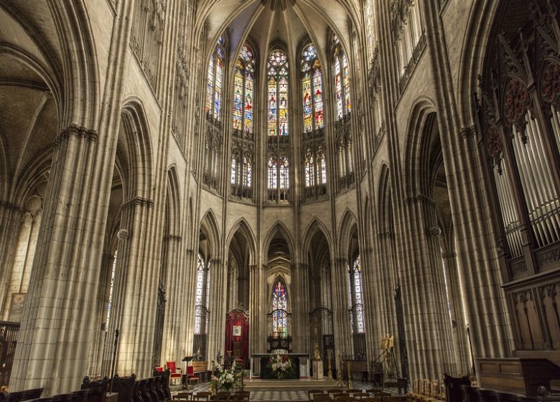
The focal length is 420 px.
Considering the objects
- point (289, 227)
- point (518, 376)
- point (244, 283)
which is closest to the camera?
point (518, 376)

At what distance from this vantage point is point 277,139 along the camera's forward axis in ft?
104

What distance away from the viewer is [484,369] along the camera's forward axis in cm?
773

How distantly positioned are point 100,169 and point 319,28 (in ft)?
81.4

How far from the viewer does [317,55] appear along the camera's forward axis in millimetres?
31953

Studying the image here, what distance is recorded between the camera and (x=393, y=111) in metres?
18.3

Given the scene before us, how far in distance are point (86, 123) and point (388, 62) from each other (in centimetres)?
1333

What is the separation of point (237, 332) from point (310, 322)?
559cm

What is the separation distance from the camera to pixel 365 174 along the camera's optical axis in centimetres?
2466

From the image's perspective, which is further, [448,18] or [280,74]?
[280,74]

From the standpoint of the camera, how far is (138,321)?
15242 millimetres

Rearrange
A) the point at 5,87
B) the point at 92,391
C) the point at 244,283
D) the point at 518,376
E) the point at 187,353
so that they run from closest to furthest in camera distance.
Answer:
1. the point at 518,376
2. the point at 92,391
3. the point at 5,87
4. the point at 187,353
5. the point at 244,283

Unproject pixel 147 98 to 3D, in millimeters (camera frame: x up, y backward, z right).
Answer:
(3977, -16281, -5149)

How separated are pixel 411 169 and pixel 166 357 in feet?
47.8

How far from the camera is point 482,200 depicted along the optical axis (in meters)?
10.6

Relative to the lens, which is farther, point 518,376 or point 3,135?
point 3,135

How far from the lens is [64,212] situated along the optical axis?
10.4m

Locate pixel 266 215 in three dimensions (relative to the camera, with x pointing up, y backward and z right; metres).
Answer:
(-1.05, -29.83, -0.95)

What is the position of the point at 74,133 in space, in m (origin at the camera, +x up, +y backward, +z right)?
(1.78, -11.01, -5.41)

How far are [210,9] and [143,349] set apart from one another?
21.1m

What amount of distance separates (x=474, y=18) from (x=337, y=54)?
2147 centimetres

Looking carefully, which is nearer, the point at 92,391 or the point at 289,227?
the point at 92,391

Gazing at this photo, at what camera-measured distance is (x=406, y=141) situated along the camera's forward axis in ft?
54.5
